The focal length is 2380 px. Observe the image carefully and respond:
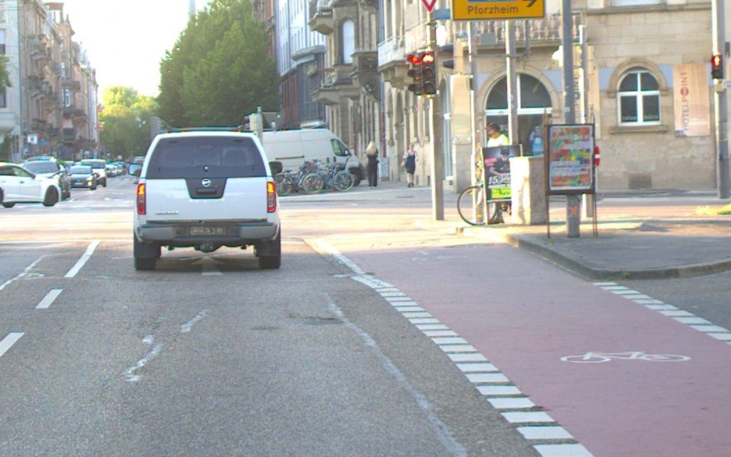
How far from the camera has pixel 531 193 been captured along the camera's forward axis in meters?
40.5

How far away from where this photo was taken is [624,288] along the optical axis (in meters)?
22.9

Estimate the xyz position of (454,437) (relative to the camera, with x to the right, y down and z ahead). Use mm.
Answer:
(445, 1040, 11939)

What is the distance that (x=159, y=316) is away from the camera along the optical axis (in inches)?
809

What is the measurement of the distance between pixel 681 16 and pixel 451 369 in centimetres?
5960

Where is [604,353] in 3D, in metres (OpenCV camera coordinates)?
(1.65, 0.86, 16.46)

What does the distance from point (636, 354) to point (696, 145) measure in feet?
191

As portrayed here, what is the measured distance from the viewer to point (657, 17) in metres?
74.2

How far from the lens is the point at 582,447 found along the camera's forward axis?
37.8ft

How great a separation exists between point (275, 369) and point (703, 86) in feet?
195

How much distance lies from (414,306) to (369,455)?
9841mm

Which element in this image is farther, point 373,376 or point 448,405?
point 373,376

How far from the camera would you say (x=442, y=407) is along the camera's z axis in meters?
13.3

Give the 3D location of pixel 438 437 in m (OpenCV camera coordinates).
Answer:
(0.37, 1.04, 11.97)

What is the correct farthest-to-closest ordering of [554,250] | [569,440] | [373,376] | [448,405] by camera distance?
[554,250], [373,376], [448,405], [569,440]

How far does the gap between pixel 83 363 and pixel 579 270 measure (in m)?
10.4

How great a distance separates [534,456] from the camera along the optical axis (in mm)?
11353

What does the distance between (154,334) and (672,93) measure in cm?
6212

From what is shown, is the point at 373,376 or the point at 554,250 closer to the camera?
the point at 373,376

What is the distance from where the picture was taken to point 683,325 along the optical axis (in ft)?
61.3

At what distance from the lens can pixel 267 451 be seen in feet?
38.0

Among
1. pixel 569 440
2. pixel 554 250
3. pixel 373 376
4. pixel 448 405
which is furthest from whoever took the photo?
pixel 554 250
